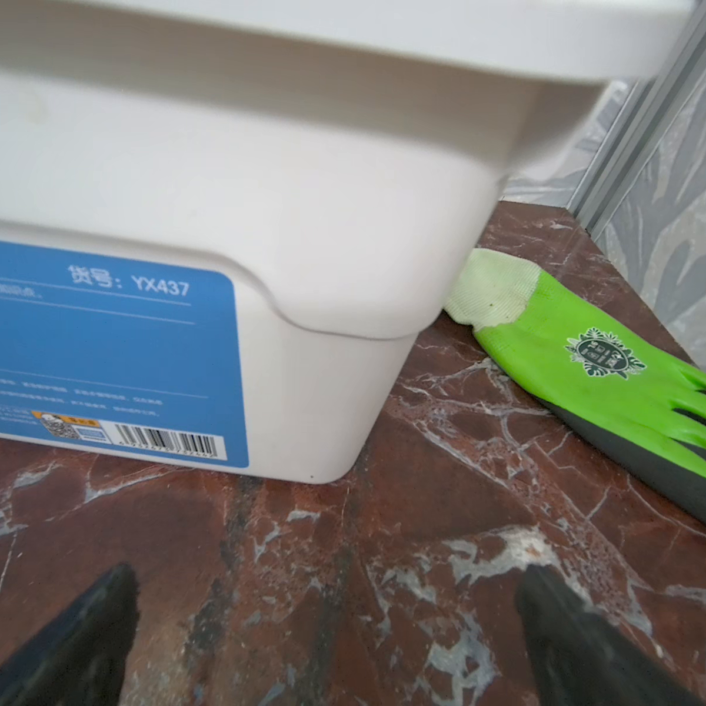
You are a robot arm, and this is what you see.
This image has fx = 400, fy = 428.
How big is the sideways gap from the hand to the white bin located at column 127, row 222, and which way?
That's 4 centimeters left.
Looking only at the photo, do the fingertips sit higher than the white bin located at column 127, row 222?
No.
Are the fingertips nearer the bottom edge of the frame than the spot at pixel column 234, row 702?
No.
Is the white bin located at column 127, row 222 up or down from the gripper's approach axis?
Go up.
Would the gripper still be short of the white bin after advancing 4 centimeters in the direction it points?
No.
